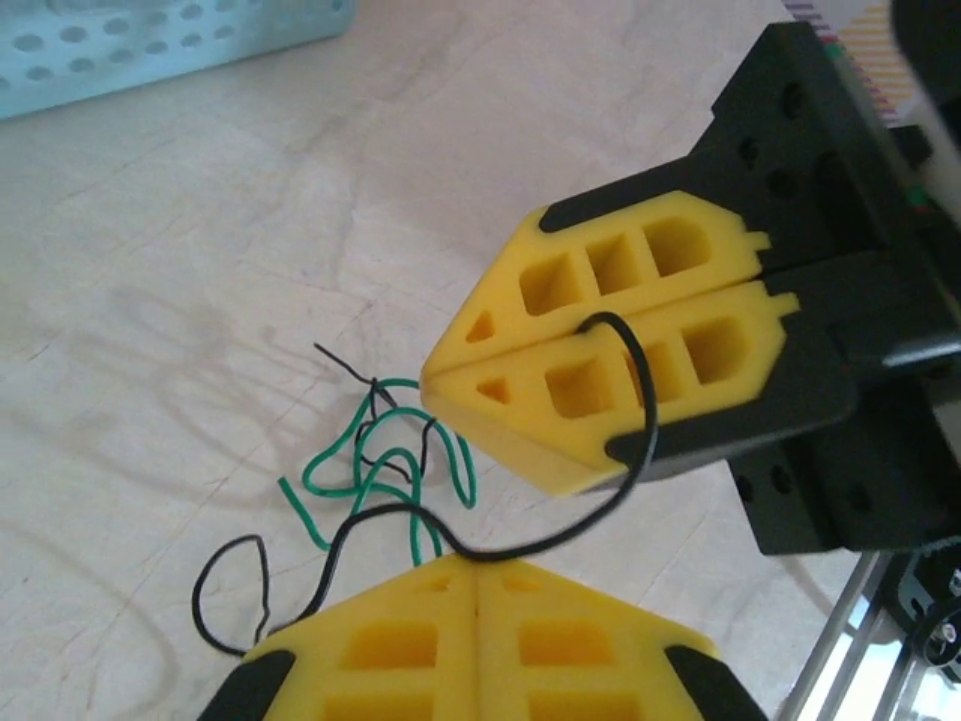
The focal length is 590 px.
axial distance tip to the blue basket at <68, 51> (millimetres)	174
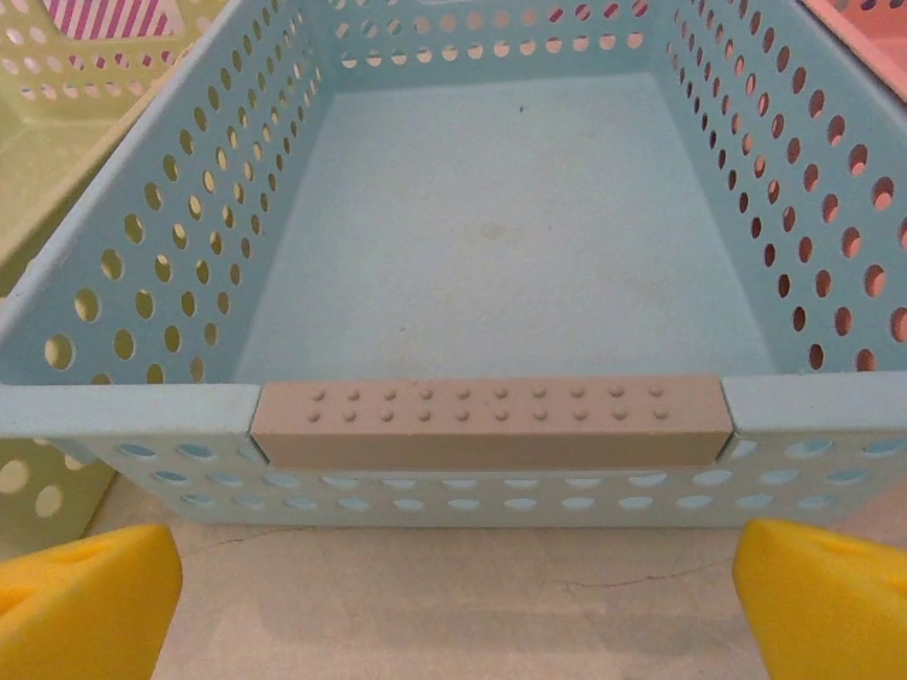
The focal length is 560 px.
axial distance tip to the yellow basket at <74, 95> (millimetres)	300
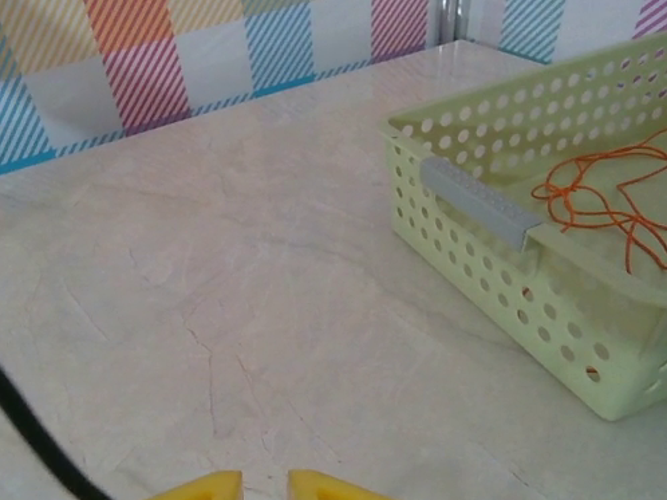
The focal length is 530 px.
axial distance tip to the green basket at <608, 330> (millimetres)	119
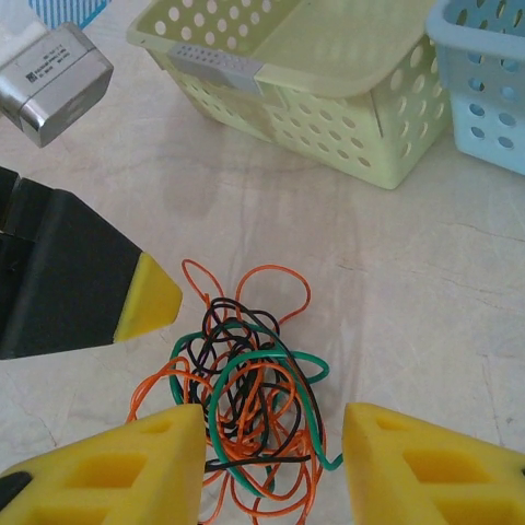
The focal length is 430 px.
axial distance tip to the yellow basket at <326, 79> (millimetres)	133
